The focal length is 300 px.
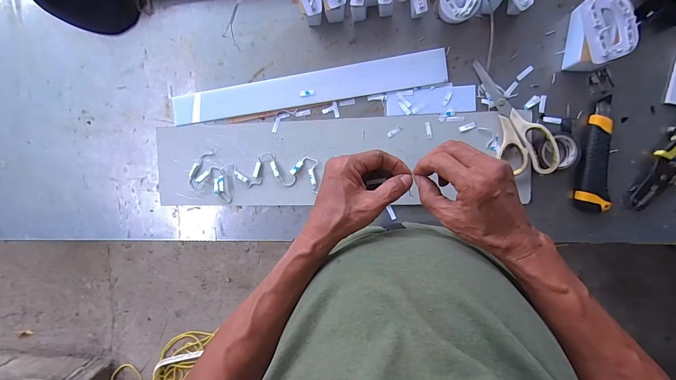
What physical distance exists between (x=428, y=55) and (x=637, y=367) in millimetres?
424

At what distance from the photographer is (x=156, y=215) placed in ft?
1.80

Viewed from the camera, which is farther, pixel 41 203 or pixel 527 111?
pixel 41 203

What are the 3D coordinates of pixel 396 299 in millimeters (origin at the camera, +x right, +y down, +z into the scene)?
(49, 91, 254)

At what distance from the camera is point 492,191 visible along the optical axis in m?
0.28

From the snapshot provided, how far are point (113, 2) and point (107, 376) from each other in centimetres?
160.3

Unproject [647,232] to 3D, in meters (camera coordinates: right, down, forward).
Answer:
(0.452, 0.062, 0.444)

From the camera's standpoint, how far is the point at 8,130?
56.8 cm

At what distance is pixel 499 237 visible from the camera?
0.29 m

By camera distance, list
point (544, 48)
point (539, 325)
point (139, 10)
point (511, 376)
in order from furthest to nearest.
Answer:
point (139, 10), point (544, 48), point (539, 325), point (511, 376)

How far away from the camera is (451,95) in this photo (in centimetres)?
46.5

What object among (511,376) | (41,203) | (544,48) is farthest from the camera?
(41,203)

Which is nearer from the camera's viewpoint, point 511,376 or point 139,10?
point 511,376

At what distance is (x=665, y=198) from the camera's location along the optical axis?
428mm

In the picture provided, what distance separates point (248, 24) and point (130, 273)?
1405 millimetres

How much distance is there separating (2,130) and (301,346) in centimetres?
70.9

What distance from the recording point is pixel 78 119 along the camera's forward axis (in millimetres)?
560

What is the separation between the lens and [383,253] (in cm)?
30.2

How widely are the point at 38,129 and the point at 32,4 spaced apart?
230 mm

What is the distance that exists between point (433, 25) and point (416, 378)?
0.47 meters

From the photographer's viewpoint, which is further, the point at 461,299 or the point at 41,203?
the point at 41,203

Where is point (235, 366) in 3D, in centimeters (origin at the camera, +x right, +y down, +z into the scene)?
(-10.3, 17.8, 30.6)

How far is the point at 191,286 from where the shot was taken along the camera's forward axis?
4.553 ft
